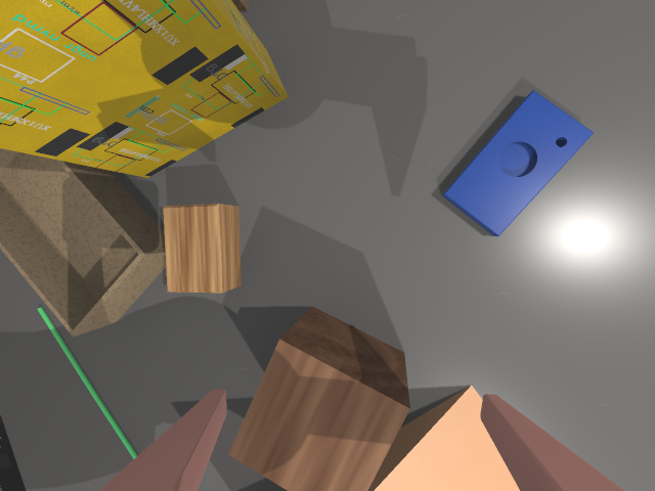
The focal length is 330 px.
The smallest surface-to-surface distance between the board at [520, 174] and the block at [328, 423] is 83 millimetres.
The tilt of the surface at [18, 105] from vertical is 0°.
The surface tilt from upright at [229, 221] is 0°.
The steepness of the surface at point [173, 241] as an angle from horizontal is 0°.
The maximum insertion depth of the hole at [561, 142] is 6 millimetres.
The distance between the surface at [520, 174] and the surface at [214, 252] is 170 millimetres.
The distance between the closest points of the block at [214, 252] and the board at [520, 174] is 123 millimetres.
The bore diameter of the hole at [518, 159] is 18 millimetres.
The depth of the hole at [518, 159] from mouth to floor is 4 millimetres.
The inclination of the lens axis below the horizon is 79°.
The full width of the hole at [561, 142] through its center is 5 millimetres.
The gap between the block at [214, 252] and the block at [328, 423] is 47 millimetres.
